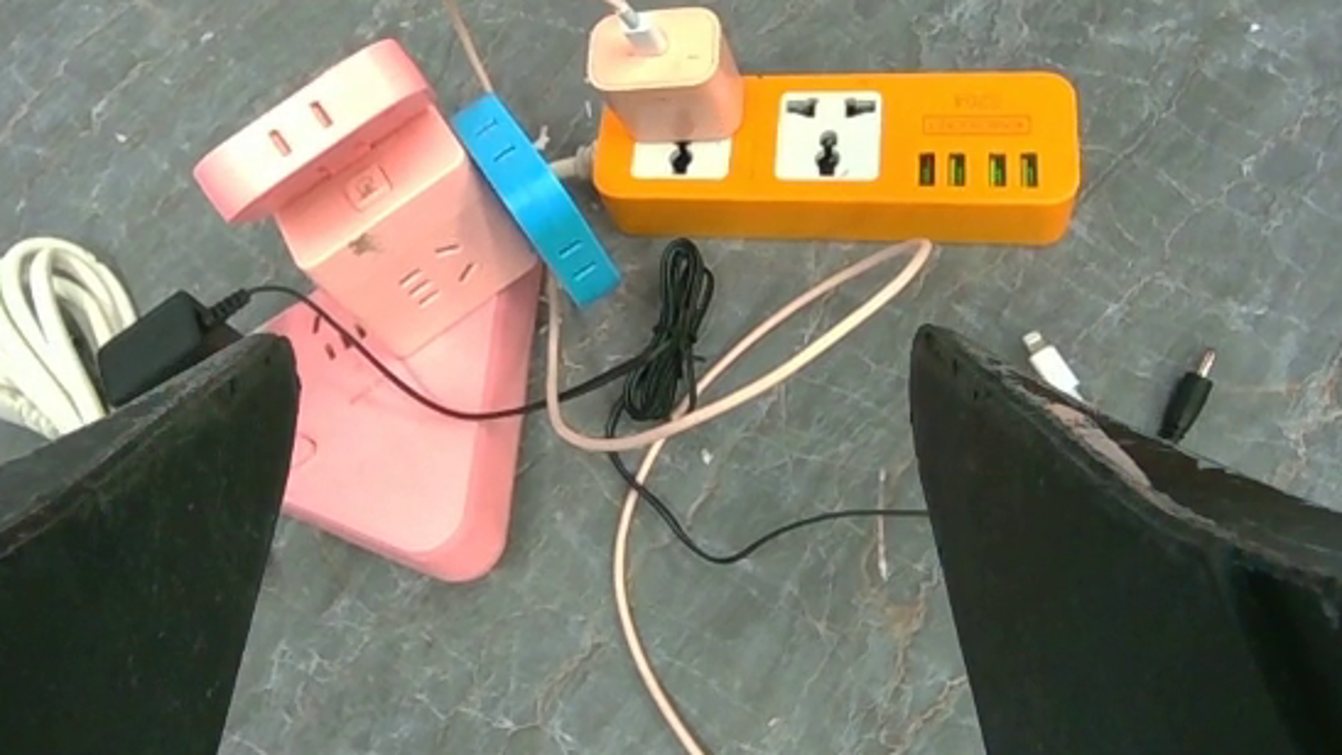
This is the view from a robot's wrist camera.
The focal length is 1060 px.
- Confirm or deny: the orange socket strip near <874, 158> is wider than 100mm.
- No.
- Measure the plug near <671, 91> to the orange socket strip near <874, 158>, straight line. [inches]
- Approx. 2.8in.
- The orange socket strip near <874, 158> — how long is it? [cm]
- Approx. 15.8cm.
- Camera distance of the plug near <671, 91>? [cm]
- Approx. 33.1cm.
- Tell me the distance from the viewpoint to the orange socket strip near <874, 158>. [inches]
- Approx. 13.7in.
